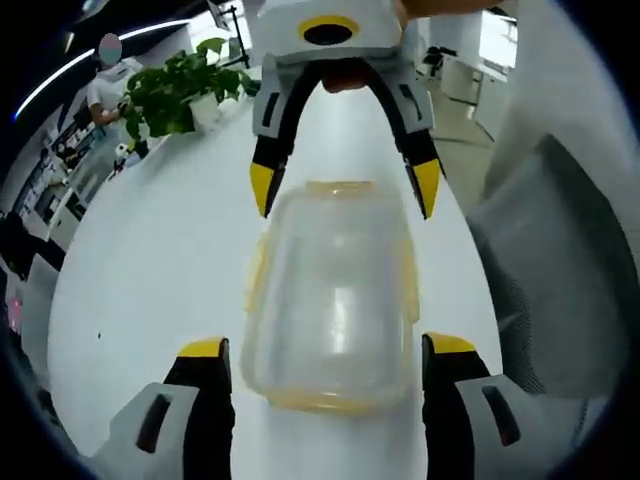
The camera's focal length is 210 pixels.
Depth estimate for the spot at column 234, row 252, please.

24.8 cm.

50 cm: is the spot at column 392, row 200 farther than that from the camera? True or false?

False.

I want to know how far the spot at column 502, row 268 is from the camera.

20.2 cm.

